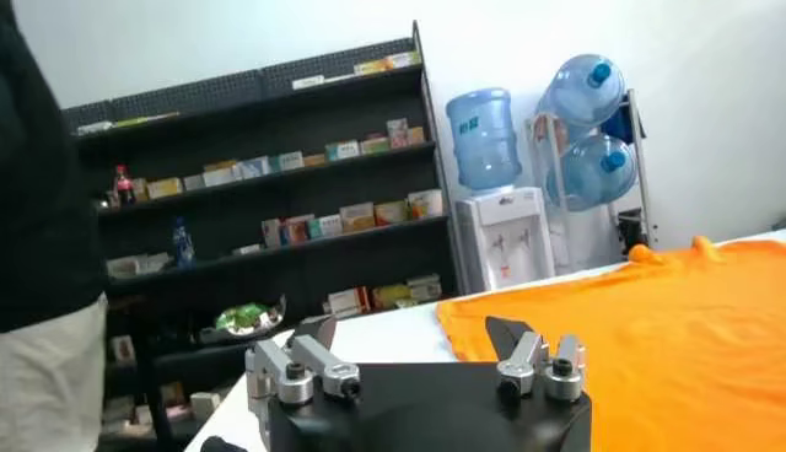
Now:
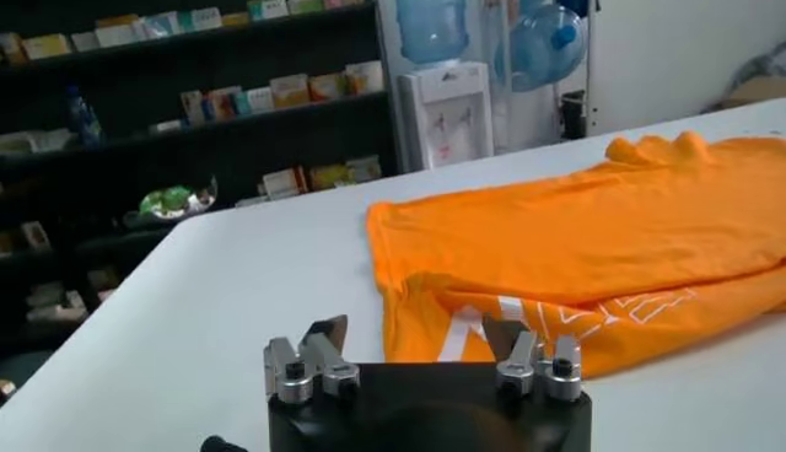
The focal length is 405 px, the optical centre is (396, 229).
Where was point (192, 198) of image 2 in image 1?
[263, 315]
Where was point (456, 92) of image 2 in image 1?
[513, 215]
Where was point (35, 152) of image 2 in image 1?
[137, 274]
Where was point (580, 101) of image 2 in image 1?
[638, 219]
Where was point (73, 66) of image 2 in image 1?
[180, 202]
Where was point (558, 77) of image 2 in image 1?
[612, 198]
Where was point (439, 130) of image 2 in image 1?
[498, 250]
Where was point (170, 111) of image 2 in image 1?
[251, 236]
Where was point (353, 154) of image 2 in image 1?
[414, 274]
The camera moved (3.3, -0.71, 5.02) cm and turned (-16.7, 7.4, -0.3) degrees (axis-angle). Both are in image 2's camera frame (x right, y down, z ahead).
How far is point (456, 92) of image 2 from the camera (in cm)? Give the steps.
In image 1: (513, 215)
Lens distortion: small
Without the rotation = (513, 215) rotated by (16.7, -7.4, 0.3) degrees = (463, 95)
Shift in x = 463 - 456 = 7 px, too small to triangulate
Depth: about 150.4 cm
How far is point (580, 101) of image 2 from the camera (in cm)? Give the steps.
In image 1: (638, 219)
Lens distortion: small
Without the rotation = (638, 219) rotated by (16.7, -7.4, 0.3) degrees = (582, 102)
Shift in x = 582 - 580 = 2 px, too small to triangulate
Depth: about 180.7 cm
